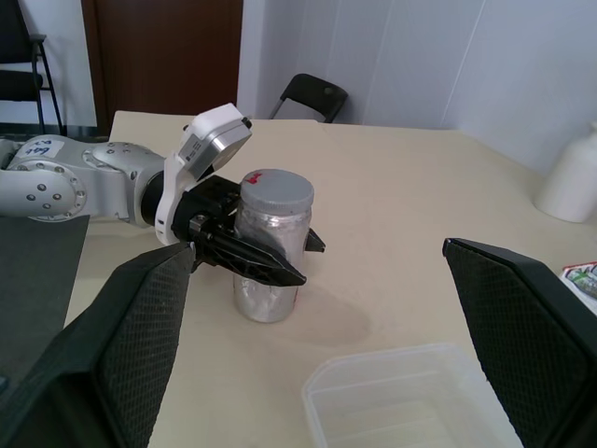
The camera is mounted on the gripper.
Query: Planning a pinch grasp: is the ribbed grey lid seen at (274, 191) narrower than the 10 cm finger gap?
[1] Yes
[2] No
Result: [1]
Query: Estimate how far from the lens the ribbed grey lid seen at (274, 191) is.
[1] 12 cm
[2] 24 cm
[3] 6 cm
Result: [2]
